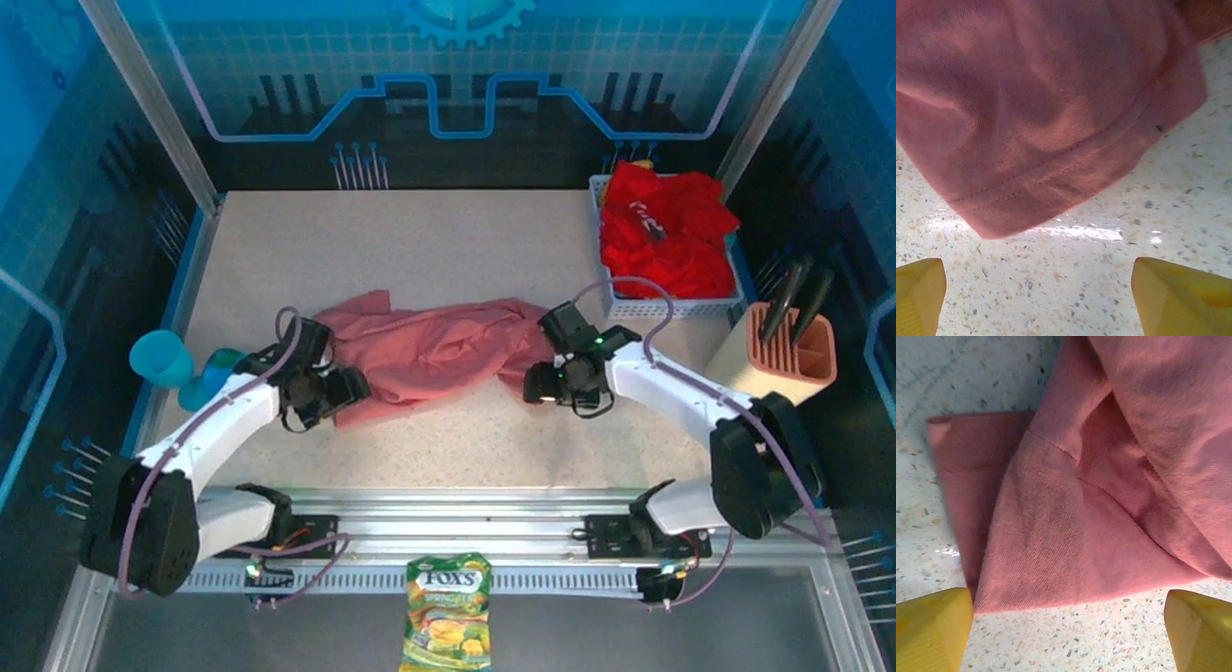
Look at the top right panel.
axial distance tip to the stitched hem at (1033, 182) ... 1.0 inches
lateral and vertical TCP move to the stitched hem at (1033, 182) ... left 0.1 inches, up 0.8 inches
